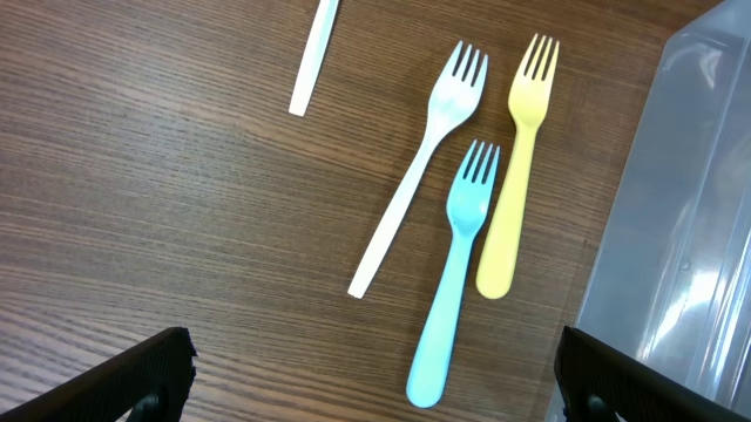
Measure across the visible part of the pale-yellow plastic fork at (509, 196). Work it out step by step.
True span: about 16.7 cm
Edge pixels: (489, 298), (541, 36)
Apparent span = sqrt((541 - 489)^2 + (298 - 36)^2) = 267 px
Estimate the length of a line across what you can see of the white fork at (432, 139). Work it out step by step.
True span: about 16.6 cm
Edge pixels: (355, 295), (478, 50)
Apparent span = sqrt((478 - 355)^2 + (295 - 50)^2) = 274 px
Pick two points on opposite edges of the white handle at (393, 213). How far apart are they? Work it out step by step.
True span: about 10.2 cm
Edge pixels: (353, 295), (430, 141)
Apparent span = sqrt((430 - 353)^2 + (295 - 141)^2) = 172 px
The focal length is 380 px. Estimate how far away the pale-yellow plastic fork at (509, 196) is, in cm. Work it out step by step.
Depth = focal length * true span / apparent span = 380 * 16.7 / 267 = 23.8 cm
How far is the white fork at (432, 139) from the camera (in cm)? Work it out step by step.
Depth = focal length * true span / apparent span = 380 * 16.6 / 274 = 23.0 cm
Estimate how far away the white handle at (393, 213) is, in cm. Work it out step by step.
Depth = focal length * true span / apparent span = 380 * 10.2 / 172 = 22.5 cm
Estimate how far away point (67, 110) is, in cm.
20.7
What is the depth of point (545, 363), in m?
0.237
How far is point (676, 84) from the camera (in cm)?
25.0
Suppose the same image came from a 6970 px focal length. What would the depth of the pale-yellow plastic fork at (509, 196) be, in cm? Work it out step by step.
Depth = focal length * true span / apparent span = 6970 * 16.7 / 267 = 436.0 cm
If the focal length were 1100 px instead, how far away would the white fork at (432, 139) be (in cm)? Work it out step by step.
Depth = focal length * true span / apparent span = 1100 * 16.6 / 274 = 66.6 cm
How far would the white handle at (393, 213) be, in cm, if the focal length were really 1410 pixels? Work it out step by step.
Depth = focal length * true span / apparent span = 1410 * 10.2 / 172 = 83.6 cm
